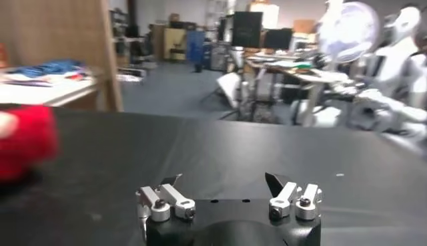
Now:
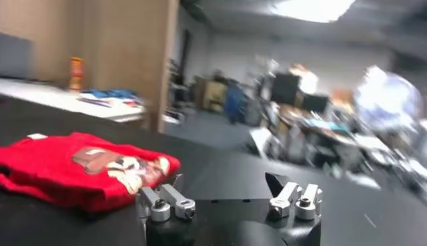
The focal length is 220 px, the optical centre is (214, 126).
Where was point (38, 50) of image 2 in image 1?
out of view
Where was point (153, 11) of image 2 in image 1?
out of view
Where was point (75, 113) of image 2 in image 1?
[7, 106]
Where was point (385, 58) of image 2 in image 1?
out of view
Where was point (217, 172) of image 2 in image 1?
[183, 143]
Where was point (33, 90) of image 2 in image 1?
out of view
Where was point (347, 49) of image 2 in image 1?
out of view
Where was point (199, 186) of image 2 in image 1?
[165, 167]
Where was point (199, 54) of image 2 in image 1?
out of view
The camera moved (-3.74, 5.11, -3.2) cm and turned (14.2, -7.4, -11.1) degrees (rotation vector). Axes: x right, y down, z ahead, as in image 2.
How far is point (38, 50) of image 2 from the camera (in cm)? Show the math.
Match in image 1: out of view, so can't triangulate
Depth by eye: about 137.3 cm
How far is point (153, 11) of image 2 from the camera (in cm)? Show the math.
Match in image 1: out of view, so can't triangulate
Depth by eye: about 155.2 cm
